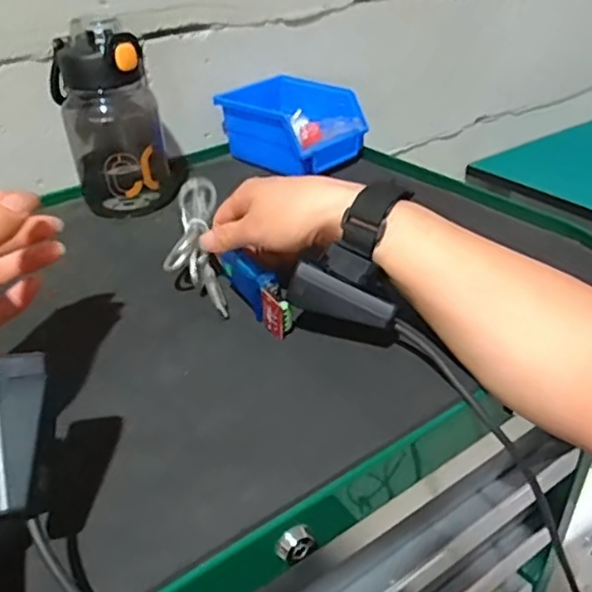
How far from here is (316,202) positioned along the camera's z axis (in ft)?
1.287

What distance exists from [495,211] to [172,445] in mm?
378

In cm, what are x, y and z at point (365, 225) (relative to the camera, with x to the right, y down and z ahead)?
(4.3, -4.4, 37.4)

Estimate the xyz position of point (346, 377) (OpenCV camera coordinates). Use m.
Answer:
(0.034, 0.055, 0.398)

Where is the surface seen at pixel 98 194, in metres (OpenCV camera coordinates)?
(-0.202, -0.103, 0.612)

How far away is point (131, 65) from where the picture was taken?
53.7 centimetres

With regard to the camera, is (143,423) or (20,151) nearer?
(143,423)

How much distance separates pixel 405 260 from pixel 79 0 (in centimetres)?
44.0

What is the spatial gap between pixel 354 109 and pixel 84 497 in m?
0.508

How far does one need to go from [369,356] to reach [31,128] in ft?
1.396

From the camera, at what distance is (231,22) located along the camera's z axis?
69.1 centimetres

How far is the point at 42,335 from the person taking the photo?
441mm

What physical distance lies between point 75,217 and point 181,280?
196mm

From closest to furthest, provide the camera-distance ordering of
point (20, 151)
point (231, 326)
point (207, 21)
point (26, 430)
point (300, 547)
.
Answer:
point (26, 430) < point (300, 547) < point (231, 326) < point (20, 151) < point (207, 21)

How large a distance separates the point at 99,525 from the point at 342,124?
0.508m

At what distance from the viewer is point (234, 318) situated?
43.9 cm

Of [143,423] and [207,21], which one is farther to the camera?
[207,21]

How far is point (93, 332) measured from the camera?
438 millimetres

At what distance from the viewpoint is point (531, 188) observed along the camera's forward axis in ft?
3.002

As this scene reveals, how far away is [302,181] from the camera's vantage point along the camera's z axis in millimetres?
408

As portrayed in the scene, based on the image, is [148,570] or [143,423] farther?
[143,423]

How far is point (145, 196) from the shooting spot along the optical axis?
621mm

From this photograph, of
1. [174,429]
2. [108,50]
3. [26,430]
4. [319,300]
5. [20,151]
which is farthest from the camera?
[20,151]
